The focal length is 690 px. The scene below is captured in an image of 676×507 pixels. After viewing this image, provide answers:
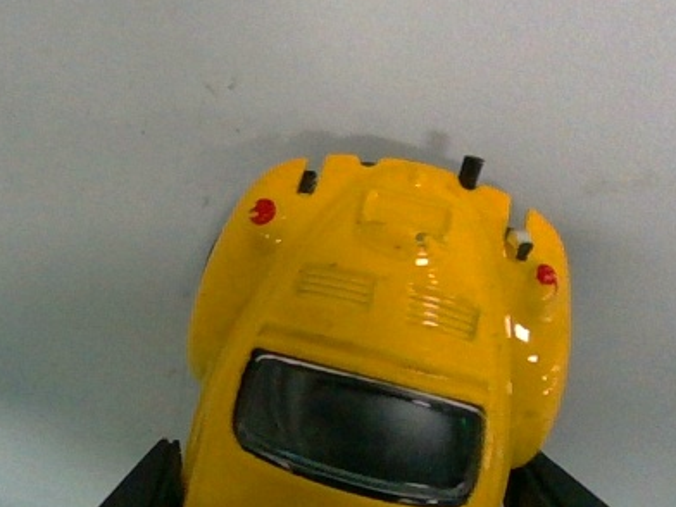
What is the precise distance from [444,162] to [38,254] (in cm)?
6.8

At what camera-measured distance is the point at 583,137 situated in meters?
0.09

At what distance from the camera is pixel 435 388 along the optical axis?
75 millimetres

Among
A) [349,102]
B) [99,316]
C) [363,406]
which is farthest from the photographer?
[99,316]

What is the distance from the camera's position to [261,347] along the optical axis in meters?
0.08

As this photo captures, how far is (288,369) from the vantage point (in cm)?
7.6

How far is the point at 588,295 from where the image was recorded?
103mm

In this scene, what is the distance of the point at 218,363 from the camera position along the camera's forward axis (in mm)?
82

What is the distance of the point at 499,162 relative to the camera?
0.10 metres

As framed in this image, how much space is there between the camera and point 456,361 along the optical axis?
0.249 feet

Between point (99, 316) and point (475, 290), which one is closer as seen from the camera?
point (475, 290)

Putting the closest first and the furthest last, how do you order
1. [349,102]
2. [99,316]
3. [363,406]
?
1. [363,406]
2. [349,102]
3. [99,316]

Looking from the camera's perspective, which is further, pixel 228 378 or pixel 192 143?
pixel 192 143

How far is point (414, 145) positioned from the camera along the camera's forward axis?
97mm

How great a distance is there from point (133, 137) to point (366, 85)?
0.04 m

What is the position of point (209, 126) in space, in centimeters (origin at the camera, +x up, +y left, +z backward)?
(1.8, 1.9, -9.9)

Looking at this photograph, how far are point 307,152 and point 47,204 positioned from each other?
0.145 feet

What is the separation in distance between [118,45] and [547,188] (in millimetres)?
63

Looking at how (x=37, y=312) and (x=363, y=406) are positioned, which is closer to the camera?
(x=363, y=406)

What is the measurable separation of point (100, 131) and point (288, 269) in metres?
0.04

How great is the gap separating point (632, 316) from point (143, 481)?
0.237 ft

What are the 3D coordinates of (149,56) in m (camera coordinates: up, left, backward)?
(0.028, 0.027, -0.096)

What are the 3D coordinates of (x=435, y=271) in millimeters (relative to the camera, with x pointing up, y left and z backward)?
(-2, -11, -77)
